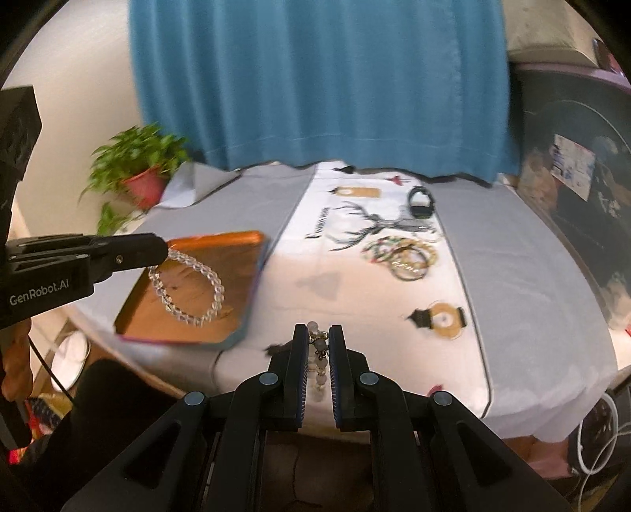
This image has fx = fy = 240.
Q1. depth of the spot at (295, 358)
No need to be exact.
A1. Maybe 89 mm.

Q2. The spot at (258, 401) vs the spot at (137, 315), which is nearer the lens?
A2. The spot at (258, 401), by the look of it.

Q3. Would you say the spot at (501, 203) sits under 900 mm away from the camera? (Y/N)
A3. Y.

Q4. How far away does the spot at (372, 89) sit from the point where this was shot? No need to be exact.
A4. Approximately 499 mm.

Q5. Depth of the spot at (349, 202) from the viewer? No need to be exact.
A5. 543 mm, roughly.

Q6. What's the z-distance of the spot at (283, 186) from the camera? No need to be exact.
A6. Close to 654 mm.

